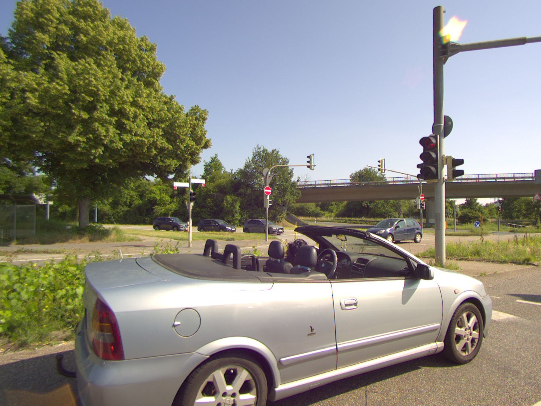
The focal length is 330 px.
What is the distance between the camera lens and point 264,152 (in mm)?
49911

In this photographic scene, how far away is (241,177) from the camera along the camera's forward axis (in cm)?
5179

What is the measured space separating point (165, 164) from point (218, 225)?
50.4 feet

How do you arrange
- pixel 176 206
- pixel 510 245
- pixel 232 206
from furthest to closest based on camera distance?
pixel 176 206, pixel 232 206, pixel 510 245

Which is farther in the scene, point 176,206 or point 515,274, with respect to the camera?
point 176,206

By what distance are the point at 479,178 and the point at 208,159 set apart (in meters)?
42.5

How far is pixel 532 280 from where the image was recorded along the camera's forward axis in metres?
7.00

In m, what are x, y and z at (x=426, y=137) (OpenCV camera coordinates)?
(4.09, -1.65, 8.68)

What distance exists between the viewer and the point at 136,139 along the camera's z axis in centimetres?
1778

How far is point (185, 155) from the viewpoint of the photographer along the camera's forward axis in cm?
2108

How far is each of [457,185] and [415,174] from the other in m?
51.9

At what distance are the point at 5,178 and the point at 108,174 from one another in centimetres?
1575

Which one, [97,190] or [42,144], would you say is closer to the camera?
[42,144]

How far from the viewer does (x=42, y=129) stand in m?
16.8

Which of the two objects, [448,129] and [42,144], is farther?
[42,144]

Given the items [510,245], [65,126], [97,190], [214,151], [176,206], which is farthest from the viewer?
[214,151]

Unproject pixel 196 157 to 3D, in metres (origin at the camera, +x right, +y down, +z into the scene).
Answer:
(-4.83, -2.86, 21.87)

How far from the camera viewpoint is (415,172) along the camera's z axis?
919 cm

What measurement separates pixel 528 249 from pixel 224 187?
43.4 metres

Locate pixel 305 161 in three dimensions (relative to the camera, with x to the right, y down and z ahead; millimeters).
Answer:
(2665, -2973, 25112)

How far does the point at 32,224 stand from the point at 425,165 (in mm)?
22025

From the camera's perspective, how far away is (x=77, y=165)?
17.5m

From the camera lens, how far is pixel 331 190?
190ft
